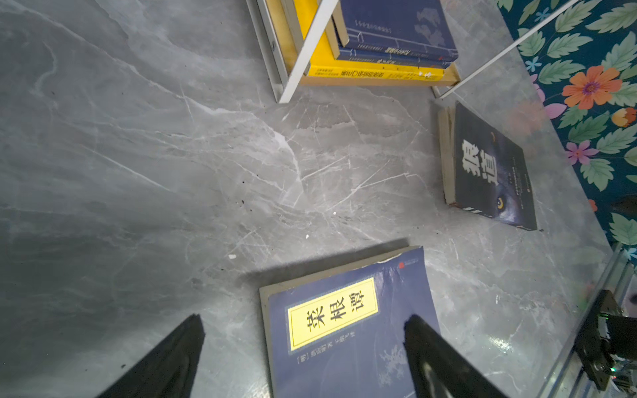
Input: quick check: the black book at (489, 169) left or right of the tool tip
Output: right
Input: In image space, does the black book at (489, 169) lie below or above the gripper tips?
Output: above
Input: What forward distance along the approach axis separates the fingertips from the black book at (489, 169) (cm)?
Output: roughly 27.3cm
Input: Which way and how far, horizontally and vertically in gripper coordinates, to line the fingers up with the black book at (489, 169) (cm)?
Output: 28.8cm to the right and 3.0cm down
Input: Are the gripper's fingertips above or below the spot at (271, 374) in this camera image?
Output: above
